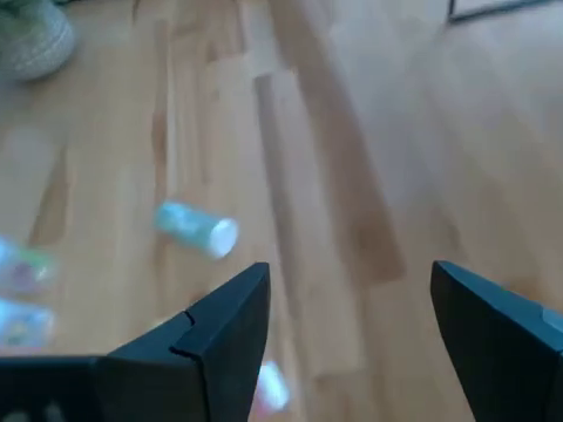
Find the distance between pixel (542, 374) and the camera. 5.7 centimeters.
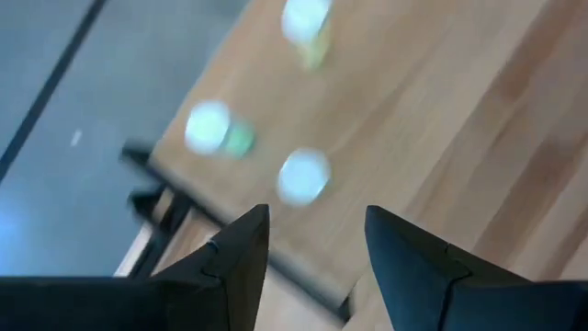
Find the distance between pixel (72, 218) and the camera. 126.0 centimeters.
